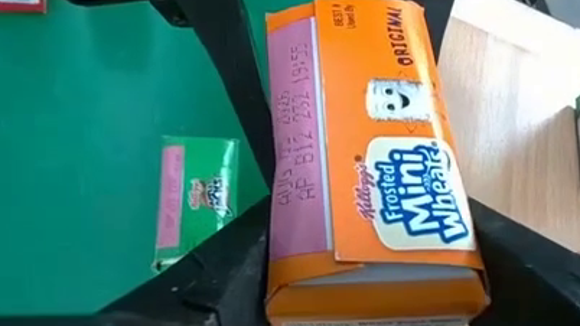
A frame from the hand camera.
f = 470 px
### In this photo, does pixel (221, 293) lie less than 4.9 cm from the point the shot was taken from? Return a boolean.
false

### Tell me the distance from the viewpoint to the light-wood shelf board at (551, 100). Answer in a sentence.
The light-wood shelf board at (551, 100) sits 29.2 cm from the camera.

### please estimate depth for pixel (445, 225)
Answer in a sentence.
Measured from the camera, pixel (445, 225) is 8.0 cm away.

### distance from camera to pixel (339, 98)? Answer in a sentence.
The estimated depth of pixel (339, 98) from the camera is 9.3 cm.

### Give the depth of pixel (403, 181) relative to the camera. Answer in a sentence.
Pixel (403, 181) is at a depth of 8.4 cm.

### Give the depth of pixel (287, 247) relative to the camera. Answer in a sentence.
The z-distance from the camera to pixel (287, 247) is 8.3 cm.

